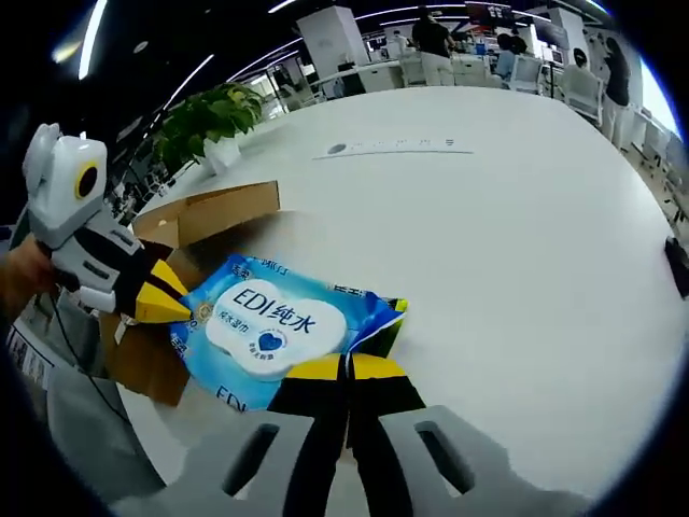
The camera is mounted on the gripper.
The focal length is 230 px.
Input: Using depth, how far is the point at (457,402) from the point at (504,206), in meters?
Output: Around 0.199m
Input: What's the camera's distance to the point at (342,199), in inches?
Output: Around 11.3in
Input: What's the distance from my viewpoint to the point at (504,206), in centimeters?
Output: Around 19.9cm
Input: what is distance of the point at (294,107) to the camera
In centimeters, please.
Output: Around 421.4cm
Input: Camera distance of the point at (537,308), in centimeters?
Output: Around 12.6cm
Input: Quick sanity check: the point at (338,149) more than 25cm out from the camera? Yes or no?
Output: Yes
